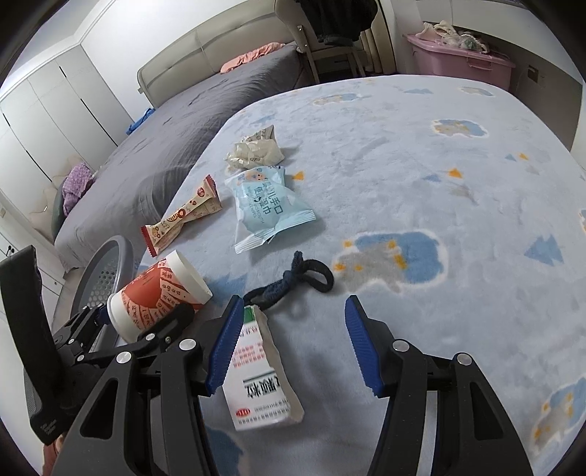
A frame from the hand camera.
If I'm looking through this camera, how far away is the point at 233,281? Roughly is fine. 20 cm
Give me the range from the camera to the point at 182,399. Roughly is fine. 5 cm
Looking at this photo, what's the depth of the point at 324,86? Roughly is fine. 40 cm
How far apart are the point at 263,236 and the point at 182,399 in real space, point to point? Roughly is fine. 16 cm
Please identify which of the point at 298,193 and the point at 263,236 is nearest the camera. the point at 263,236
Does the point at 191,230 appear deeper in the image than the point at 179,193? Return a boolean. false
